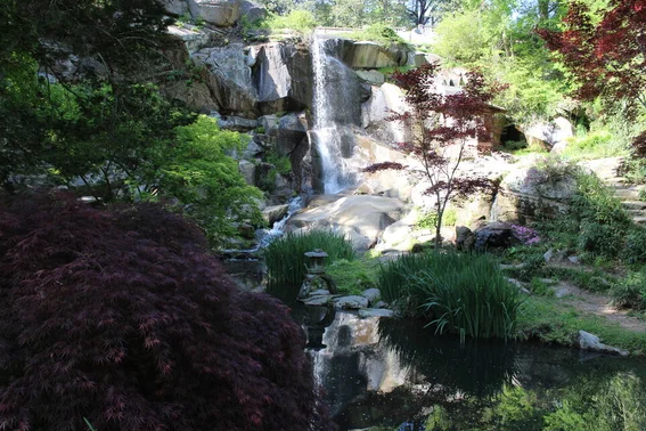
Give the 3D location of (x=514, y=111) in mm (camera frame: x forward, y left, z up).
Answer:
(16099, -6330, 3452)

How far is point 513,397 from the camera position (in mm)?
3913

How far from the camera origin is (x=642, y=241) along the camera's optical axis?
744cm

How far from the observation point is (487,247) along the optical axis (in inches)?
350

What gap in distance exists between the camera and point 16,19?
12.4 ft

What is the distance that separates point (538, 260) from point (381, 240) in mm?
3867

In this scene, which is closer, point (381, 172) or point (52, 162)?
point (52, 162)

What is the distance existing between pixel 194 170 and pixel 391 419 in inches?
194

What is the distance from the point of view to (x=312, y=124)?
717 inches

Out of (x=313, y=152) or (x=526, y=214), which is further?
(x=313, y=152)

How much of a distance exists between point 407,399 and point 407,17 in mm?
39315

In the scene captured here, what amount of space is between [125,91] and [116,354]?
334 cm

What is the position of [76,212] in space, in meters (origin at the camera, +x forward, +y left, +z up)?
(2.35, 1.20, 0.01)

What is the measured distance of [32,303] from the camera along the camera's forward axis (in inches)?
71.8

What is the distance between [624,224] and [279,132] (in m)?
12.1

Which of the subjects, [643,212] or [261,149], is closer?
[643,212]

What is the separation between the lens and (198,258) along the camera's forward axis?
2.41 metres

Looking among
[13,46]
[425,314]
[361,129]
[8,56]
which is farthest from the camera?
[361,129]

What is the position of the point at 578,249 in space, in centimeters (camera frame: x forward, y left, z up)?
(817, -426, -56)

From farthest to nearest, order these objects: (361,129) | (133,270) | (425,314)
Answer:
(361,129)
(425,314)
(133,270)

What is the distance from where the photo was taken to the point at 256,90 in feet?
59.1

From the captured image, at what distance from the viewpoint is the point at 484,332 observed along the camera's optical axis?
5.38 meters

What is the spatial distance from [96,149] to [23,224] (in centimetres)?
215
